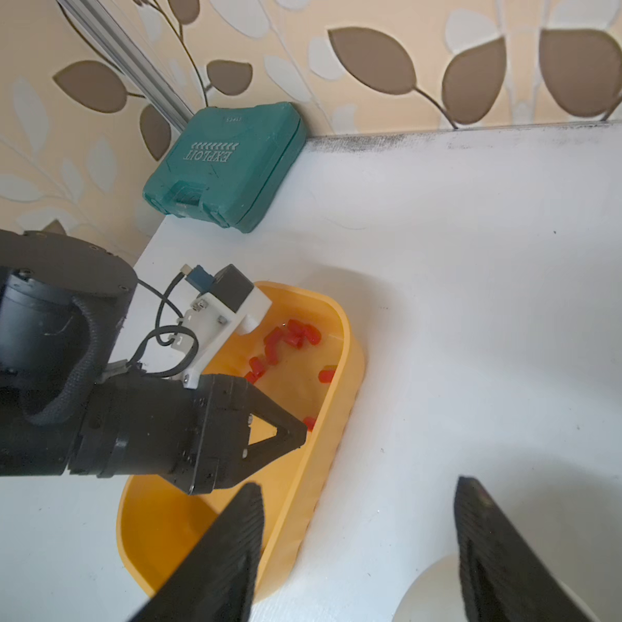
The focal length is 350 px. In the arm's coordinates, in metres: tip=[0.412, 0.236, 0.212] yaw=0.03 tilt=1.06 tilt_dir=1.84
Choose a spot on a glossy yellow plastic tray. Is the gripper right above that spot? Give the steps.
Glossy yellow plastic tray: pixel (164, 519)
Spot straight below the gripper: (463, 522)
Offset right in the image ~ -0.262 m
Offset up in the image ~ 0.001 m
Image right, in the arm's axes = (cos(yaw), sin(yaw)) = (cos(0.03), sin(0.03)) = (1.000, 0.030)
Image up, in the arm's axes = (-sin(yaw), cos(yaw)) = (-0.030, 1.000)
Move = offset right * image right + offset up * image up = -0.262 * (1.000, 0.030) + 0.001 * (-0.030, 1.000) = (-0.262, -0.007) m
Goal = tip + move = (0.412, 0.236) + (-0.262, -0.007) = (0.150, 0.229) m
Distance to move = sqrt((-0.262)**2 + (-0.007)**2) = 0.262 m
Lined up (within 0.02 m)? 0.262 >= 0.02, so no
